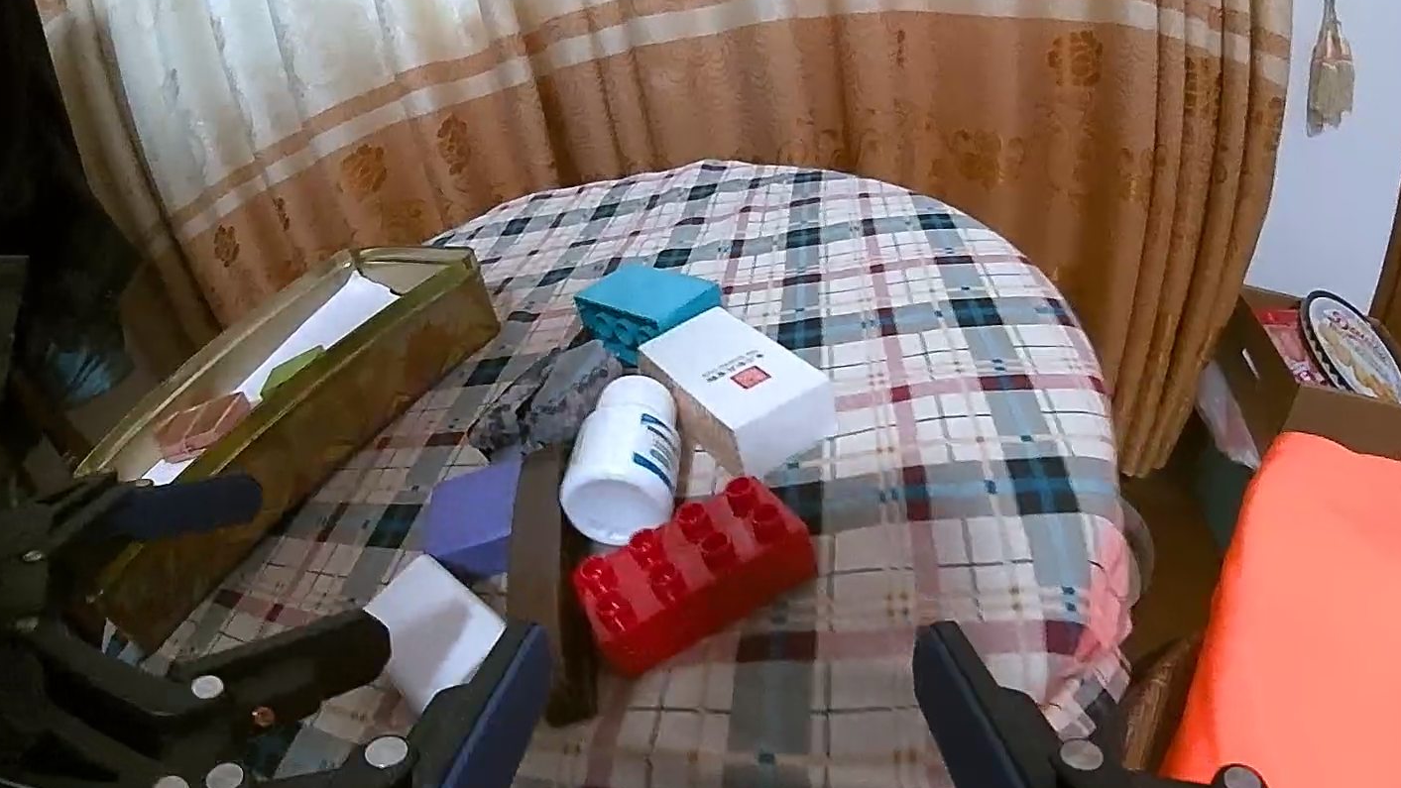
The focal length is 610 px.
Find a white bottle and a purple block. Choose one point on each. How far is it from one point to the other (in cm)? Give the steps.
White bottle: pixel (621, 476), depth ~ 17.7 cm
Purple block: pixel (466, 516), depth ~ 19.6 cm
Gap across the image ~ 6.1 cm
Depth gap = 19.6 - 17.7 = 1.9 cm
Distance = sqrt(gap across the image**2 + depth gap**2) = sqrt(6.1**2 + 1.9**2) = 6.4 cm
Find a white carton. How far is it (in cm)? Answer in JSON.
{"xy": [753, 404], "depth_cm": 19.8}
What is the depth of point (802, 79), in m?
0.530
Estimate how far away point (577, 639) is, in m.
0.153
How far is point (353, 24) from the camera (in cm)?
55.8
